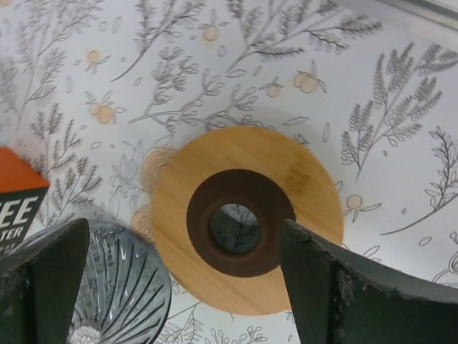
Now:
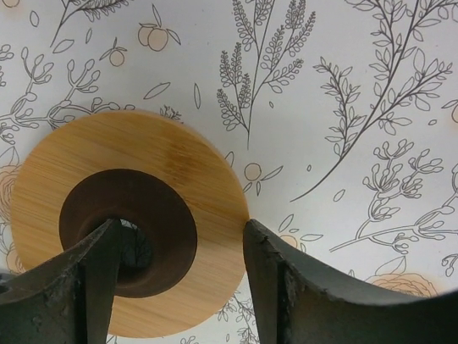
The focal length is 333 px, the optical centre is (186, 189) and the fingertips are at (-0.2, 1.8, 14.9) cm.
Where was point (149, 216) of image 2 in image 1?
[265, 212]
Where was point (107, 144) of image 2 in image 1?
[247, 150]
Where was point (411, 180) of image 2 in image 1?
out of view
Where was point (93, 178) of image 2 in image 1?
[229, 172]
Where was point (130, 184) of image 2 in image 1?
[256, 184]
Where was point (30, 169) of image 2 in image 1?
[183, 154]
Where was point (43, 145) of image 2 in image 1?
[200, 138]
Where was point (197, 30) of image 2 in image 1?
[341, 85]
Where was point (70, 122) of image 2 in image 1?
[226, 127]
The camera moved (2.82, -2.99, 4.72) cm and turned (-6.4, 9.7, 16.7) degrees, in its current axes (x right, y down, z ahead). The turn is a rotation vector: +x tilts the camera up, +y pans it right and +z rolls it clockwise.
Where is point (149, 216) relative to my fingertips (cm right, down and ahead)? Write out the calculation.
Same point in image 1: (265, 212)
Lens distortion: small
Without the rotation = (265, 212) rotated by (6.4, -9.7, -16.7) degrees = (206, 160)
Shift in x = 206 - 149 = 57 px
Pixels from centre = 206 - 186 = 20 px
Depth = (focal length * move right - pixels from centre * move ahead) / shift = (333 * 2.82 - 20 * 4.72) / 57 = (939.06 - 94.4) / 57 = 844.66 / 57 = 14.8 cm
Right of the camera = (x - centre x) * depth / focal length = (149 - 186) * 14.8 / 333 = -1.6 cm
Down from the camera = (y - centre y) * depth / focal length = (216 - 189) * 14.8 / 333 = 1.2 cm
From the fingertips = (right, down, depth) - fingertips = (-1.6, 1.2, 14.8) - (-0.2, 1.8, 14.9) = (-1.4, -0.6, -0.1) cm
Between the fingers? yes
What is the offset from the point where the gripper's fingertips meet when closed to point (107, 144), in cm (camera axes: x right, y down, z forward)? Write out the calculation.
Same point in image 1: (247, 150)
Lens distortion: small
Without the rotation = (247, 150) rotated by (6.4, -9.7, -16.7) degrees = (172, 105)
Shift in x = 172 - 107 = 65 px
Pixels from centre = 172 - 186 = -14 px
Depth = (focal length * move right - pixels from centre * move ahead) / shift = (333 * 2.82 - (-14) * 4.72) / 65 = (939.06 - (-66.08)) / 65 = 1005.14 / 65 = 15.5 cm
Right of the camera = (x - centre x) * depth / focal length = (107 - 186) * 15.5 / 333 = -3.7 cm
Down from the camera = (y - centre y) * depth / focal length = (144 - 189) * 15.5 / 333 = -2.1 cm
From the fingertips = (right, down, depth) - fingertips = (-3.7, -2.1, 15.5) - (-0.2, 1.8, 14.9) = (-3.5, -3.9, 0.6) cm
Between the fingers? no
